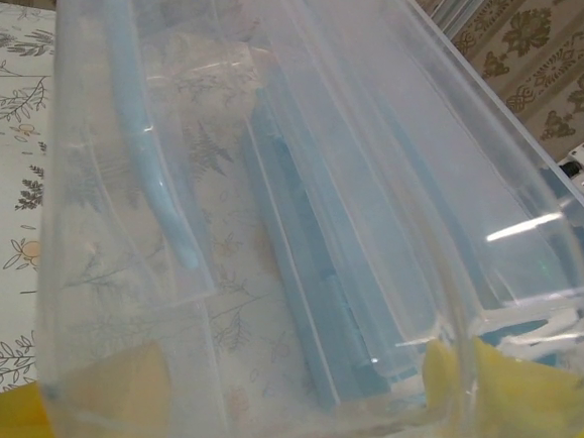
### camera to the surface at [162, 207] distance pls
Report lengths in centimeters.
25.1 centimeters

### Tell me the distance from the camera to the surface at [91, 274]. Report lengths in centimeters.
20.7 centimeters

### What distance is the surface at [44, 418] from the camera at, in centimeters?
6.8 centimeters

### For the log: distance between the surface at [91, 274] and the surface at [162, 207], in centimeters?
6.2 centimeters

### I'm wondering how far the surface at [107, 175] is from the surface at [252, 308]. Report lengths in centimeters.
12.4 centimeters

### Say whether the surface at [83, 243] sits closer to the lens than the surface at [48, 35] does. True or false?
True

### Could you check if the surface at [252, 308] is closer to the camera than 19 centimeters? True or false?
False

